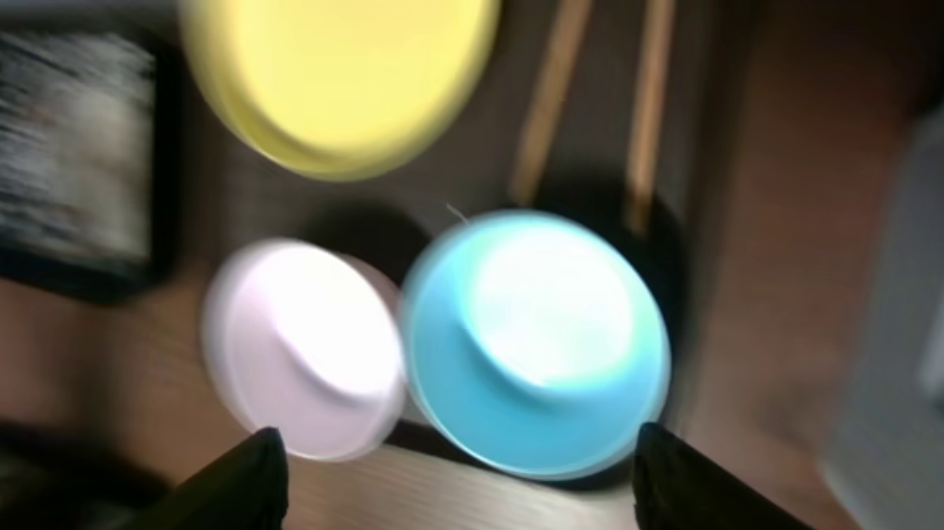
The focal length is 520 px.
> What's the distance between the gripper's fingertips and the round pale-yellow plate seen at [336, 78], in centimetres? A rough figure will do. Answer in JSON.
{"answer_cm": 26}
